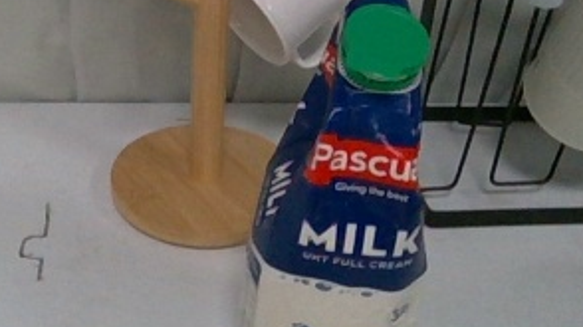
The physical width of the green cap seen at 385,44 comes out to 3.0 cm.
In this image, the depth of the green cap seen at 385,44 is roughly 27.5 cm.
